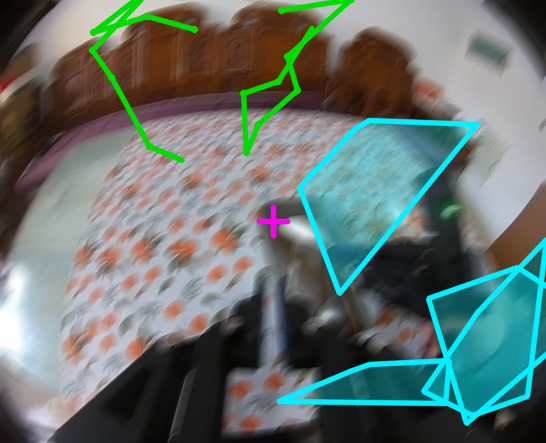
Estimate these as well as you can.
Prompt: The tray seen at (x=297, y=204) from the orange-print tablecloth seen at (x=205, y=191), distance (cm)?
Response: 18.3

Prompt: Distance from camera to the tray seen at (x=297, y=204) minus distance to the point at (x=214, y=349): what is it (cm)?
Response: 26.2

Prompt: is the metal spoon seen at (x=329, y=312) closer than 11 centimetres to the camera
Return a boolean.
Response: False

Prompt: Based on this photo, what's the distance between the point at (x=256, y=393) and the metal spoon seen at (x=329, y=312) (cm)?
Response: 14.2

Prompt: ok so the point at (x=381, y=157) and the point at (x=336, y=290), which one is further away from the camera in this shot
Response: point at (x=381, y=157)

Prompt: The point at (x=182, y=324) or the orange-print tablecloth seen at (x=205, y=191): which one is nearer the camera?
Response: point at (x=182, y=324)

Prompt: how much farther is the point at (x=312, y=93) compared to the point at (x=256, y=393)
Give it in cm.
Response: 95.1

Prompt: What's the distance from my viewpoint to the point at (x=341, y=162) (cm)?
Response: 50.1

